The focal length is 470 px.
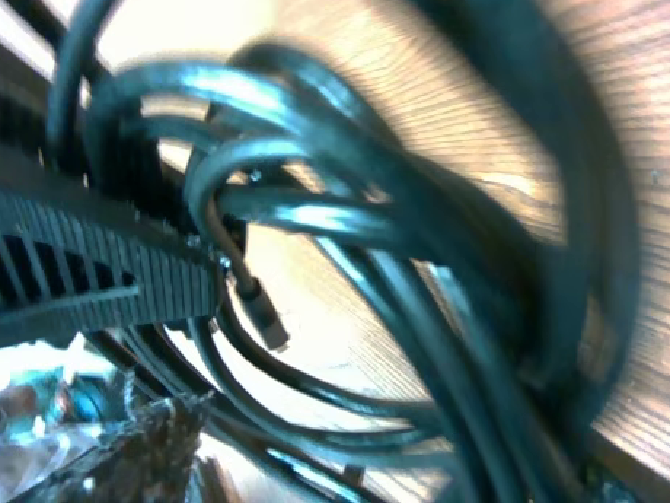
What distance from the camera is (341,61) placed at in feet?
1.84

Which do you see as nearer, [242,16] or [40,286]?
[40,286]

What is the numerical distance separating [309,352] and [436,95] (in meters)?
0.24

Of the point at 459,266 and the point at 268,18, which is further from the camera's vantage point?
the point at 268,18

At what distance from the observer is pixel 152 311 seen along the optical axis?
3.82 inches

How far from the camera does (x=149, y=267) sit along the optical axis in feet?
0.29

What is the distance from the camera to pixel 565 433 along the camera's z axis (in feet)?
0.25

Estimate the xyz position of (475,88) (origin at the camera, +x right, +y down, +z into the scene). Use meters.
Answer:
(0.102, -0.117, 0.333)

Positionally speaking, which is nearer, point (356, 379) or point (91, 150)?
point (91, 150)

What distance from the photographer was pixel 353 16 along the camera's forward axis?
572mm

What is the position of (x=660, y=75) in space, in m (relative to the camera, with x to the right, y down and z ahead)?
(0.158, -0.085, 0.216)

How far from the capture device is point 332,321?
1.338 feet

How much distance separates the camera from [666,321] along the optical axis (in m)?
0.18

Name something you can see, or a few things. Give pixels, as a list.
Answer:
- looped cables [341,239]
- small plug [262,318]

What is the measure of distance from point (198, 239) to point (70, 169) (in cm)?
3.0

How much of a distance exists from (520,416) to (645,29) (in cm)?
24.7

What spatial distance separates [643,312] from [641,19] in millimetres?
155

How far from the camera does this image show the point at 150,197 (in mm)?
101
